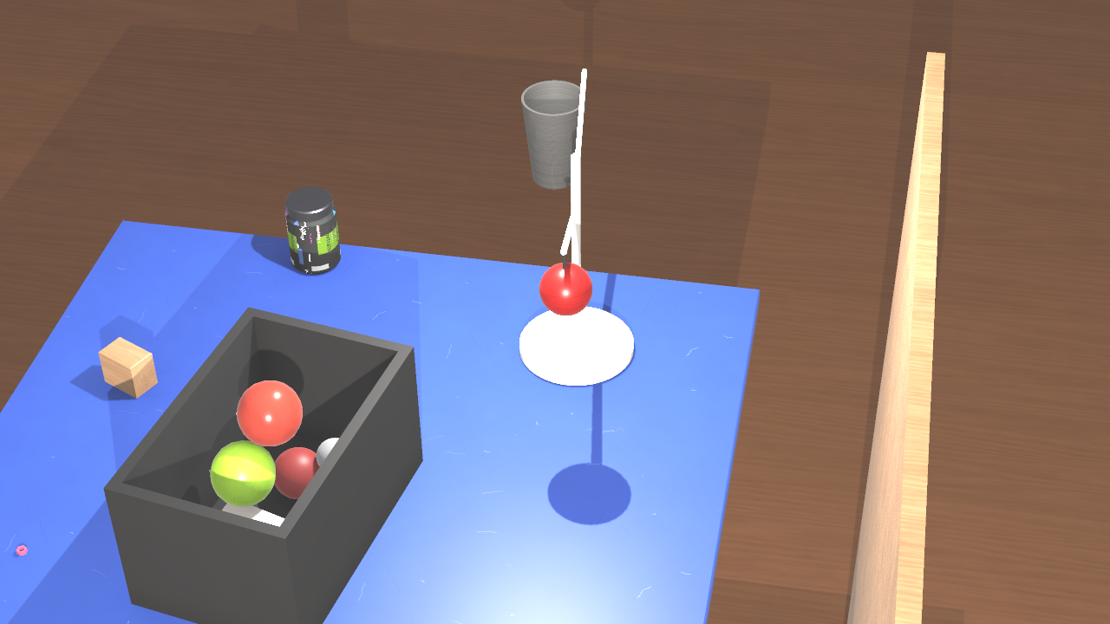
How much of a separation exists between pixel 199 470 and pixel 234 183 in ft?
7.279

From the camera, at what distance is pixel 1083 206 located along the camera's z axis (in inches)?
155.34

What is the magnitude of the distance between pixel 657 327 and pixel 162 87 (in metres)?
2.501

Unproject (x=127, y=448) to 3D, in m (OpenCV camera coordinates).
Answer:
(-0.490, 0.157, 2.040)

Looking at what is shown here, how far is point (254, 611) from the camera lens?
178.6cm

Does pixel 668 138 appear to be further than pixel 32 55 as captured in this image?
No

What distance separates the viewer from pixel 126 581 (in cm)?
183.6

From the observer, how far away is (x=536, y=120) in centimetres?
207.3

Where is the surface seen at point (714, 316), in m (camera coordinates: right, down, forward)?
(0.199, 0.006, 2.211)

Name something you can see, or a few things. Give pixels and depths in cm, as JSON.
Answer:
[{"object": "jar", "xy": [312, 230], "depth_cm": 223.5}, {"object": "ball", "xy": [565, 289], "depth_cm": 185.5}]

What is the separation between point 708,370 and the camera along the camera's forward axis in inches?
83.98

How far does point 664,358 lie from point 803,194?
1917 millimetres

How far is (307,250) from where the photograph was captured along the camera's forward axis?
2.255 metres

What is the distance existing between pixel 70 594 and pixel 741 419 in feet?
5.842

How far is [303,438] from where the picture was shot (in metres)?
2.044

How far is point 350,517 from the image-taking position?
184.4 centimetres

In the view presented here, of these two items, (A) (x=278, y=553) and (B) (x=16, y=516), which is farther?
(B) (x=16, y=516)

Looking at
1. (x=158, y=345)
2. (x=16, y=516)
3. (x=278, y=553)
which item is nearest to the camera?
(x=278, y=553)
